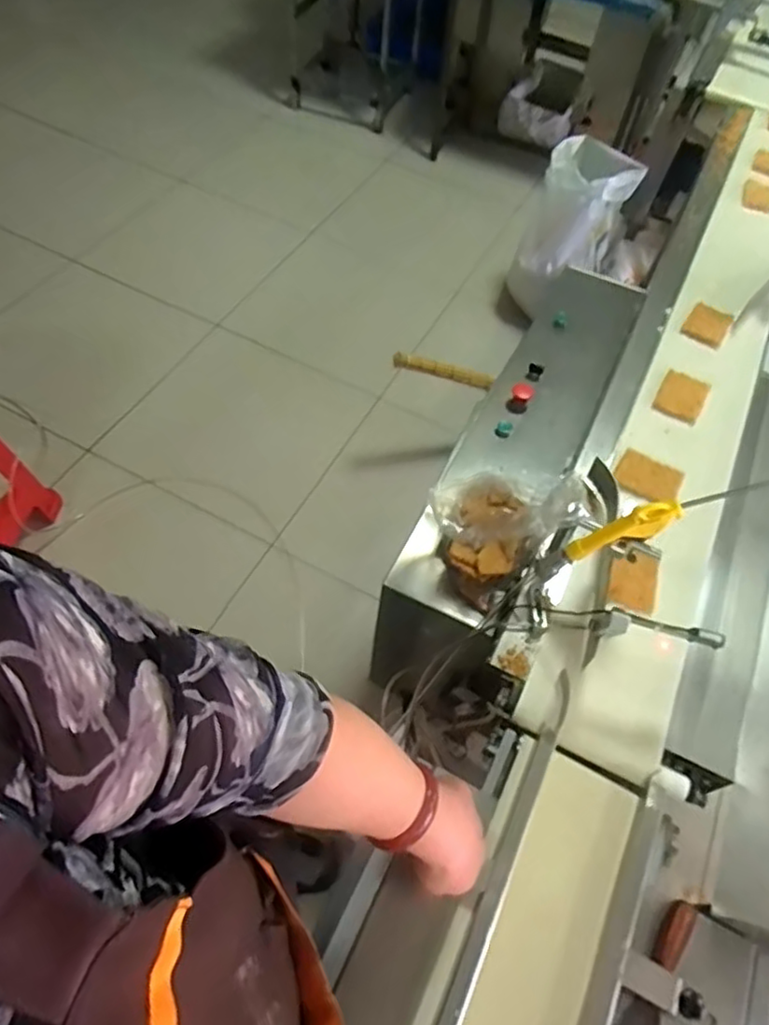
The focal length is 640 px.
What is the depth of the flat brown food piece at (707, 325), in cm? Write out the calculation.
Endpoints: (687, 316), (727, 335)
Physical size ~ 7.6 cm
Size in the image = sqrt((727 - 687)**2 + (335 - 316)**2) = 44 px
Distance from the camera = focal length * physical size / size in the image = 640 * 7.6 / 44 = 110.5 cm
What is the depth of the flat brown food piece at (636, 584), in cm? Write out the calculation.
Endpoints: (638, 552), (638, 614)
Physical size ~ 7.7 cm
Size in the image = 614 - 552 = 62 px
Distance from the camera = focal length * physical size / size in the image = 640 * 7.7 / 62 = 79.5 cm
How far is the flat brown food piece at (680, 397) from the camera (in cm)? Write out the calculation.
Endpoints: (658, 388), (703, 407)
Physical size ~ 7.7 cm
Size in the image = sqrt((703 - 658)**2 + (407 - 388)**2) = 49 px
Distance from the camera = focal length * physical size / size in the image = 640 * 7.7 / 49 = 100.6 cm
